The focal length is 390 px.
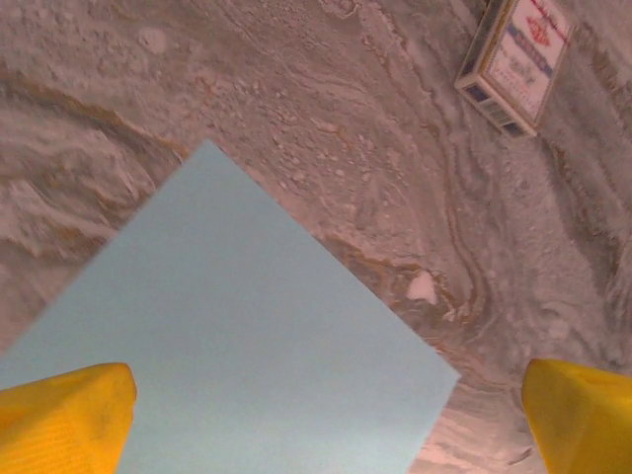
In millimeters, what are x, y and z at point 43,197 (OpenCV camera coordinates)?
(-102, -15, 142)

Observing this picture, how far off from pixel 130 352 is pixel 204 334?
0.03m

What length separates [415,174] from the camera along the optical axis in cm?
21.8

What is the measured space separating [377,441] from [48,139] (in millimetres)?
208

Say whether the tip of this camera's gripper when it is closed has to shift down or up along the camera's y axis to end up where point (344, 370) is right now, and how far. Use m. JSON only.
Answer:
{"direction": "down", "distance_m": 0.033}

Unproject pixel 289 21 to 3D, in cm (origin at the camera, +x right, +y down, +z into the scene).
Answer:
(-1.5, -10.4, 18.4)

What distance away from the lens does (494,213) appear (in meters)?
0.25

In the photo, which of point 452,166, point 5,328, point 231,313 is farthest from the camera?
point 452,166

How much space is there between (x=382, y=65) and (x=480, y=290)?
14.7cm

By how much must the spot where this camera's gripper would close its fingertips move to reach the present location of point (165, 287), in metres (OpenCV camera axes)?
(-0.066, -0.014, 0.068)

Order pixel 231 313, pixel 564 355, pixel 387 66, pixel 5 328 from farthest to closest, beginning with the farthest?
pixel 564 355
pixel 387 66
pixel 231 313
pixel 5 328

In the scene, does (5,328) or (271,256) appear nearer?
(5,328)

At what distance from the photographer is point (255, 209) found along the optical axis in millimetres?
177

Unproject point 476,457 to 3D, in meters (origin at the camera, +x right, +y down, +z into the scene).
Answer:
(0.098, 0.139, 0.242)

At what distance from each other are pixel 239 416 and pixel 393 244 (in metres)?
0.12

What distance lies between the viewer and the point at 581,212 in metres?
0.29

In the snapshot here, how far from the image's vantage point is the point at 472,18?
237 millimetres

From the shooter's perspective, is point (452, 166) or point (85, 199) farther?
point (452, 166)

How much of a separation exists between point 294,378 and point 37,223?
0.13 metres

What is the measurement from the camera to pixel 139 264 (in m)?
0.16

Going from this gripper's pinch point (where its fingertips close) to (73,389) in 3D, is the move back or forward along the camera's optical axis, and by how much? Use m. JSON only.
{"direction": "back", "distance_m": 0.017}

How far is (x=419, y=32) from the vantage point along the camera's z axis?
0.22 metres

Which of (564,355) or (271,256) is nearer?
(271,256)

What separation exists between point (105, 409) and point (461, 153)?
0.22 meters

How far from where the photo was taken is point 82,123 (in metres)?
0.15

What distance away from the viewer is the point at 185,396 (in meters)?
0.16

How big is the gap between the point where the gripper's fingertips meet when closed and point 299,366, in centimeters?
9.9
